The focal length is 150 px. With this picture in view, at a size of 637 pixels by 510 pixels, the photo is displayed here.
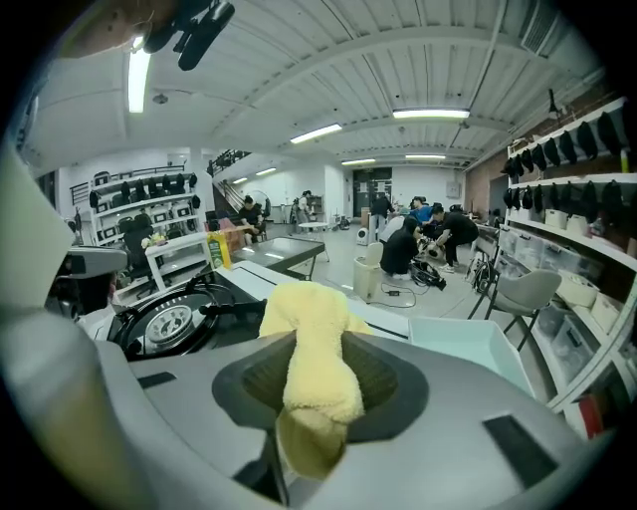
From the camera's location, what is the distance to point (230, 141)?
9.533ft

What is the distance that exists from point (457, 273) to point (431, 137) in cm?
367.8

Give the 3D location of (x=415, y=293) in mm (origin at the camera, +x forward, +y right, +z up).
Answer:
(1635, 1138, -444)

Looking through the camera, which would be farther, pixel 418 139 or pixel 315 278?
pixel 418 139

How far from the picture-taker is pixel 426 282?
5.824ft

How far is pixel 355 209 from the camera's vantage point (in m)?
5.79

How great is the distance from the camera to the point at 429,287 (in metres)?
1.72

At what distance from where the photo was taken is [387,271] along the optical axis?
2063 mm

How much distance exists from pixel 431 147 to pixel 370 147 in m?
1.96

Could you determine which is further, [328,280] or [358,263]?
[328,280]

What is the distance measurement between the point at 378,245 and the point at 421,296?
2.899 feet

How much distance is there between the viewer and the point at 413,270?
198.9cm

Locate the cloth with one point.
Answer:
[310, 320]

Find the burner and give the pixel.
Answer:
(167, 324)

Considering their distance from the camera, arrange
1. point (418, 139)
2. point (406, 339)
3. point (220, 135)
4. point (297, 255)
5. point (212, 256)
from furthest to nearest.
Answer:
point (418, 139) → point (220, 135) → point (297, 255) → point (212, 256) → point (406, 339)

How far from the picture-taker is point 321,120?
2.68 metres

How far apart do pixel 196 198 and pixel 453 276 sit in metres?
4.65

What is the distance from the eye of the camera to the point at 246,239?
124.43 inches

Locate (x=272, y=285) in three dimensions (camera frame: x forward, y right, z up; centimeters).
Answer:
(38.1, -13.1, -7.5)
